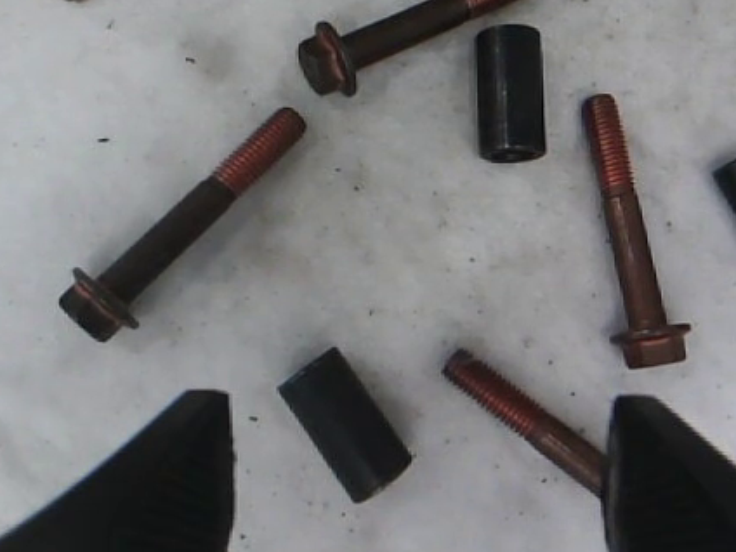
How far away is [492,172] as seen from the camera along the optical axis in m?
0.228

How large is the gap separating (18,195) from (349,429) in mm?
101

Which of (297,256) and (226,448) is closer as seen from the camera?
(226,448)

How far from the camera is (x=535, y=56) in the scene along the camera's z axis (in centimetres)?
21.9

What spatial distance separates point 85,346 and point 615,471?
5.70 inches

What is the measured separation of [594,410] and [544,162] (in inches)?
2.63

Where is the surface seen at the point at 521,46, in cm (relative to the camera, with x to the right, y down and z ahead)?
(4.0, -6.0, 21.8)

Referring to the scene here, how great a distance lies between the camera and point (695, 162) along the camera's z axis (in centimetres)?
23.2

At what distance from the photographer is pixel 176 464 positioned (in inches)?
3.79

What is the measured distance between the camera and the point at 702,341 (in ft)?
0.748

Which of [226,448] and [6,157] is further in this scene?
[6,157]

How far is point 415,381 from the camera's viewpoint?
0.728ft

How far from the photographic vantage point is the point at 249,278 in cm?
22.1

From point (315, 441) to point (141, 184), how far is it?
0.257 feet

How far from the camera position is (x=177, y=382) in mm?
218

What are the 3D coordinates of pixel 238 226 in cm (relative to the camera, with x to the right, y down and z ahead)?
(-3.3, -1.3, 22.2)
